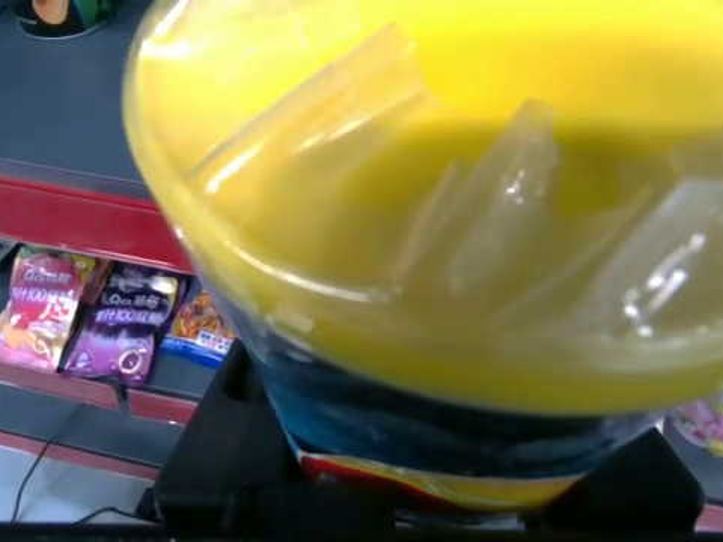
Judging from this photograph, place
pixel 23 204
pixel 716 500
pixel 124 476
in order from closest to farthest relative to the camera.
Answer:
pixel 23 204 → pixel 716 500 → pixel 124 476

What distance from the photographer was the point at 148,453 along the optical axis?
3.147ft

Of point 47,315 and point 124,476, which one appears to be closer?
point 47,315

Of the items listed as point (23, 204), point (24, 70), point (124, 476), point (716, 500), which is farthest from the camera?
point (124, 476)

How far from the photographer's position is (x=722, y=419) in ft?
1.872

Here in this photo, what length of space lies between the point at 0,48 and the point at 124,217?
19.4 centimetres

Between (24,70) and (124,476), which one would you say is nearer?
(24,70)

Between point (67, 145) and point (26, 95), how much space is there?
6.2cm

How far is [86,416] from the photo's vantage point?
0.987m

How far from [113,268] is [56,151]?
0.468 m

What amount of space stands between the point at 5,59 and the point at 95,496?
88.6cm

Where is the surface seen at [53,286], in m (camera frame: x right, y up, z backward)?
(-0.421, -0.022, -0.675)

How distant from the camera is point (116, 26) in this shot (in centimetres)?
36.7

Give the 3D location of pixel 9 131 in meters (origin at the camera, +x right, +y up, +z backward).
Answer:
(-0.214, 0.085, -0.301)

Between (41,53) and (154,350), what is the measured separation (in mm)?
402

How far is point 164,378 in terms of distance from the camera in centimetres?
63.9

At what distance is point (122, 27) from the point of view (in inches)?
14.38

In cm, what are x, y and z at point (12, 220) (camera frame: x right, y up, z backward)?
(-20.2, 2.9, -28.7)

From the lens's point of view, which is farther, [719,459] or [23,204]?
[719,459]

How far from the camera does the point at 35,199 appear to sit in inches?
10.94

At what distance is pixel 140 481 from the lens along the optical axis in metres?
0.971

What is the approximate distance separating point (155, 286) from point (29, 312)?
166 millimetres

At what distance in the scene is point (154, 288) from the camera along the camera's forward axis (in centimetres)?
69.4
